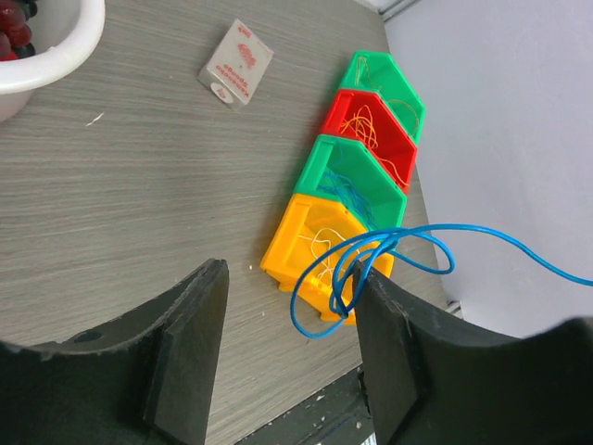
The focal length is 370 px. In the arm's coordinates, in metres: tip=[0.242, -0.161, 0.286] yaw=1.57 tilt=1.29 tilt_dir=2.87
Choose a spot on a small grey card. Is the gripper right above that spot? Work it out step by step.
Small grey card: at (236, 74)
Spot straight below the gripper: (97, 308)
Gap right in the picture ~ 0.114 m
Gap up in the picture ~ 0.303 m
Picture right, in the arm's axes = (cos(yaw), sin(yaw)) = (cos(1.57), sin(1.57)) = (0.001, 1.000)
Picture up, in the arm's axes = (-sin(yaw), cos(yaw)) = (-1.000, 0.001)
Move = gap right * picture right + gap up * picture up = 0.114 * (0.001, 1.000) + 0.303 * (-1.000, 0.001) = (-0.303, 0.114) m
Goal = tip + move = (0.242, -0.161) + (-0.303, 0.114) = (-0.061, -0.047) m
Length of the move = sqrt((-0.303)**2 + 0.114**2) = 0.324 m
Lined up (within 0.02 m)? 0.324 >= 0.02, so no
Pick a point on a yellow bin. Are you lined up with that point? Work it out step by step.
Yellow bin: at (292, 236)
Spot straight below the gripper: (97, 308)
Gap right in the picture ~ 0.204 m
Gap up in the picture ~ 0.097 m
Picture right, in the arm's axes = (cos(yaw), sin(yaw)) = (cos(1.57), sin(1.57)) = (0.001, 1.000)
Picture up, in the arm's axes = (-sin(yaw), cos(yaw)) = (-1.000, 0.001)
Move = gap right * picture right + gap up * picture up = 0.204 * (0.001, 1.000) + 0.097 * (-1.000, 0.001) = (-0.097, 0.204) m
Goal = tip + move = (0.242, -0.161) + (-0.097, 0.204) = (0.145, 0.043) m
Length of the move = sqrt((-0.097)**2 + 0.204**2) = 0.226 m
Lined up (within 0.02 m)? 0.226 >= 0.02, so no
